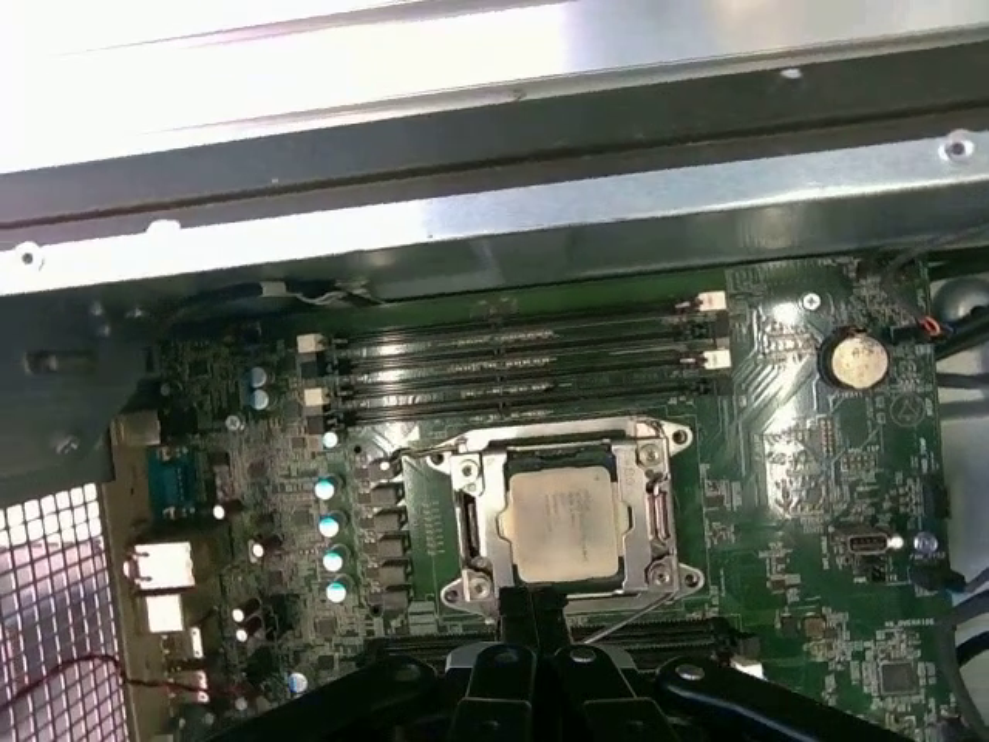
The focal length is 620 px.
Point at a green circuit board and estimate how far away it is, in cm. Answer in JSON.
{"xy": [801, 462], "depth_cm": 23.2}
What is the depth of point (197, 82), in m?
0.27
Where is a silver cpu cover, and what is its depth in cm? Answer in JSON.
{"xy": [578, 521], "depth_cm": 23.1}
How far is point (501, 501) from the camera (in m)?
0.23
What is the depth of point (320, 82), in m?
0.26
